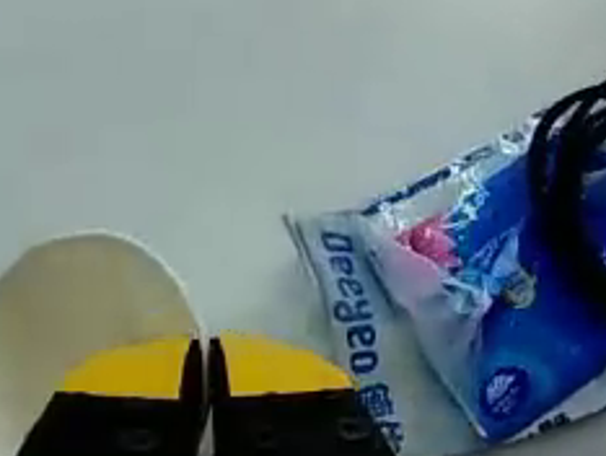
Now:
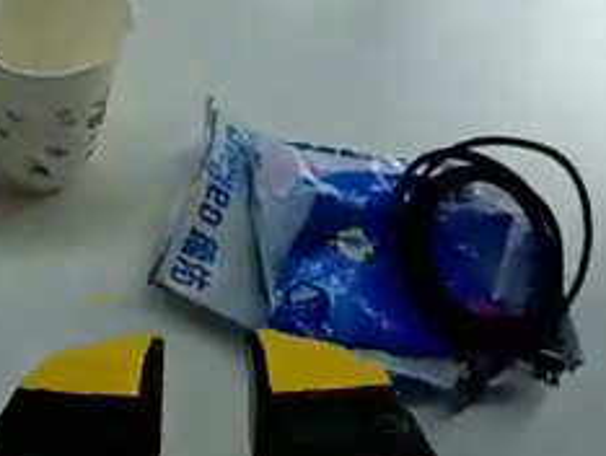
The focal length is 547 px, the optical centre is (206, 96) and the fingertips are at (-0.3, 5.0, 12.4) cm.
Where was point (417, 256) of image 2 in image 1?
[574, 248]
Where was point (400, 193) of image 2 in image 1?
[536, 187]
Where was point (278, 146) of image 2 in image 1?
[384, 223]
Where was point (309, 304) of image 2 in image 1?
[509, 393]
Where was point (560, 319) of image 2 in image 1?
out of view
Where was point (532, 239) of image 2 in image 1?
out of view
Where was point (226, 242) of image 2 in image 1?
[393, 376]
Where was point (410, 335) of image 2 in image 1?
[597, 345]
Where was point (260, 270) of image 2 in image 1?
[443, 387]
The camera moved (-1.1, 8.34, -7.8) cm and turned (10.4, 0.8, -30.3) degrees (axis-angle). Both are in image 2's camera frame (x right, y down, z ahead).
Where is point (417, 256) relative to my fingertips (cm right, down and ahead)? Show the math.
Match in image 1: (574, 248)
Lens distortion: too large to triangulate
Depth by eye ≈ 22.5 cm
Right of the camera ≈ 9.5 cm
Down from the camera ≈ 7.2 cm
From the fingertips = (right, down, depth) - fingertips = (9.5, 7.2, 22.5) - (-0.3, 5.0, 12.4) = (9.8, 2.2, 10.1) cm
If I closed now, would that point be between the fingertips? no
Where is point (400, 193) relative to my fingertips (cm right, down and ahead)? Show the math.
Match in image 1: (536, 187)
Lens distortion: too large to triangulate
Depth by eye ≈ 24.7 cm
Right of the camera ≈ 9.3 cm
Down from the camera ≈ 4.6 cm
From the fingertips = (right, down, depth) - fingertips = (9.3, 4.6, 24.7) - (-0.3, 5.0, 12.4) = (9.6, -0.4, 12.3) cm
If I closed now, would that point be between the fingertips? no
